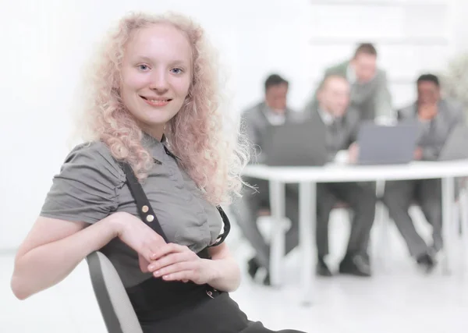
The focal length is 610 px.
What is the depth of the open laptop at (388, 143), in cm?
335.5
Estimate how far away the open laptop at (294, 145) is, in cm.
319.5
